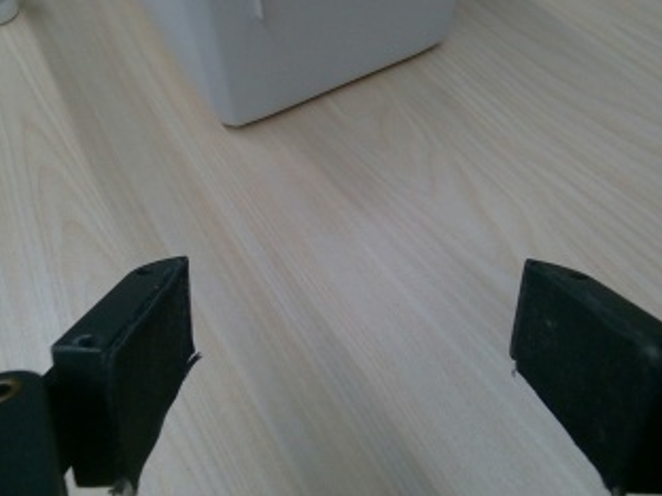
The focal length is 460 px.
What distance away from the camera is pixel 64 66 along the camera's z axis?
28.6 centimetres

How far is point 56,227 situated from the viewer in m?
0.230

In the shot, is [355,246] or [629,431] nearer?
[629,431]

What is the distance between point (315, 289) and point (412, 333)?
4.8cm

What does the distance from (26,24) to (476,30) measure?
306mm

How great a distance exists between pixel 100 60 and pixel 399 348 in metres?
0.258

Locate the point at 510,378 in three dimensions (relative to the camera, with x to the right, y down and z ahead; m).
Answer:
(0.075, 0.055, 0.196)

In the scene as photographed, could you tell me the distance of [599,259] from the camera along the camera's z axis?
0.225 m

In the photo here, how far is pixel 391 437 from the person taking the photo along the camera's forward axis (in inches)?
7.25

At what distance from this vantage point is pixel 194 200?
0.785 ft

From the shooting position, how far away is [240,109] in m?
0.246

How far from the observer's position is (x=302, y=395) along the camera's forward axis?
191 mm

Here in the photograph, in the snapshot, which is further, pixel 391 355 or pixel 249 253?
pixel 249 253

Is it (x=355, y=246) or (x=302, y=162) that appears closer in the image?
(x=355, y=246)

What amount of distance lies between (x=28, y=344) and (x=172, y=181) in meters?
0.105

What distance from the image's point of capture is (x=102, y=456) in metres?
0.066

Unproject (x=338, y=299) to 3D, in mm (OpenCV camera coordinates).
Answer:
(3, 24, 213)
